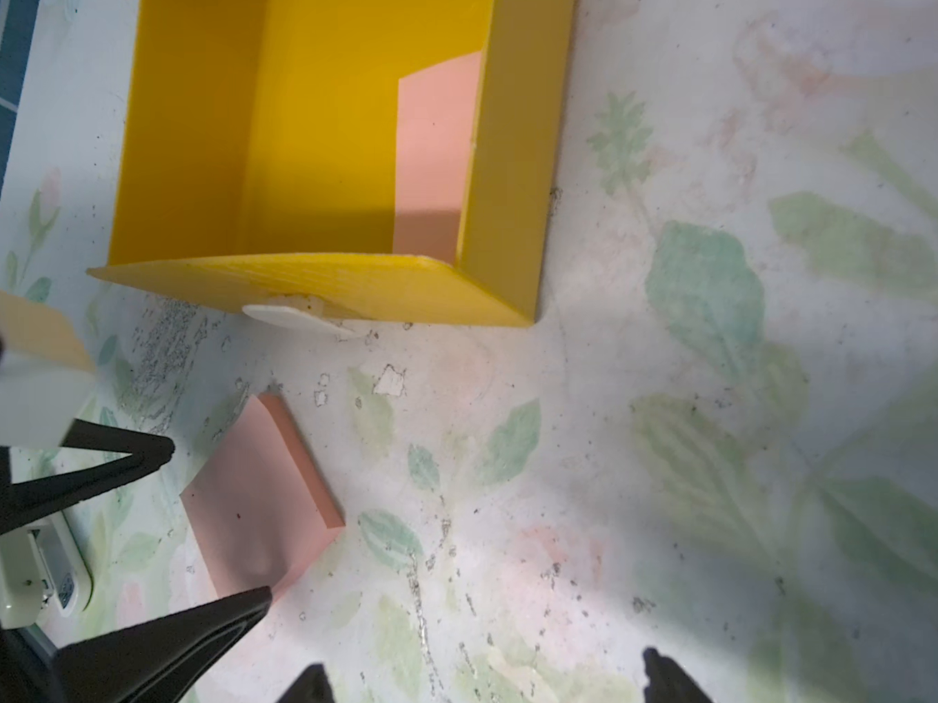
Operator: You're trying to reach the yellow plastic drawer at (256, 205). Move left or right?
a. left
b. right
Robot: a.
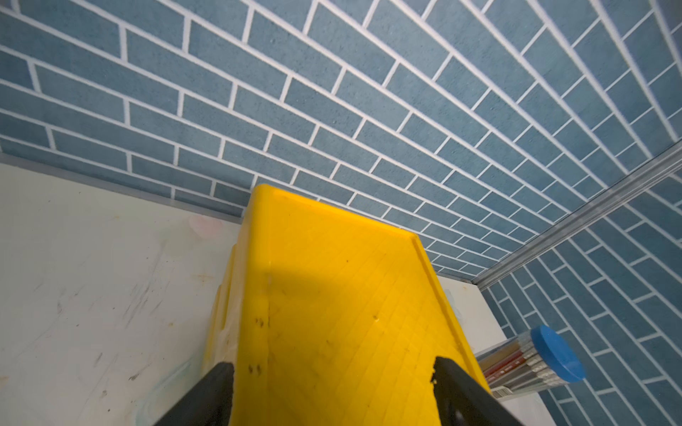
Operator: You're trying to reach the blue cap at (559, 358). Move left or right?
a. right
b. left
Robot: a.
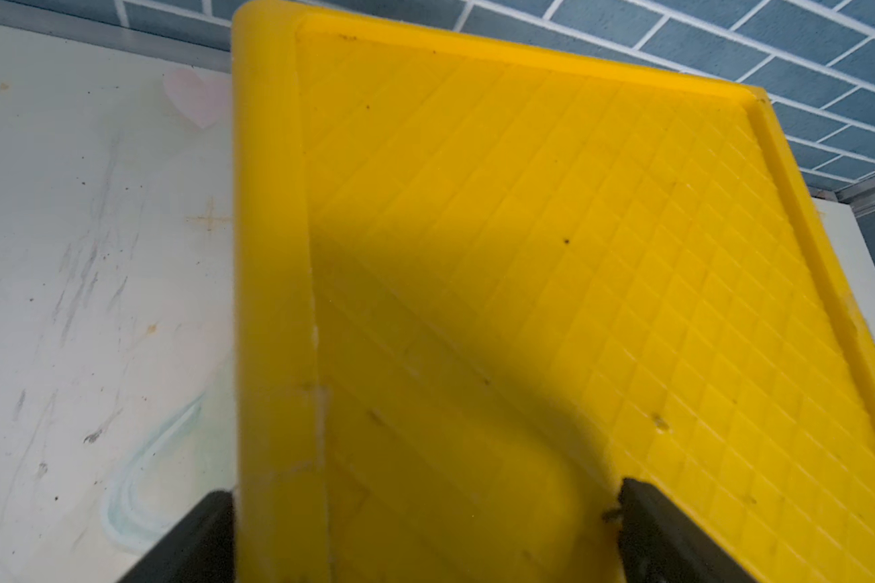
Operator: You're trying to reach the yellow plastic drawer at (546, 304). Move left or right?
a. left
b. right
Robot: b.
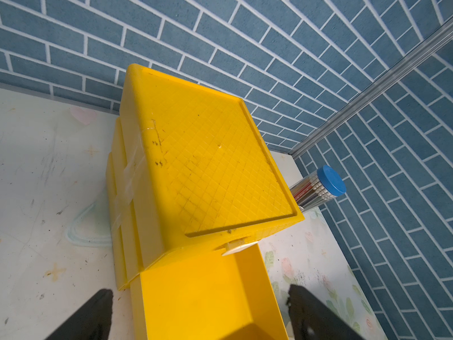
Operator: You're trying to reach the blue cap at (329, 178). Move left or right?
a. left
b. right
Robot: b.
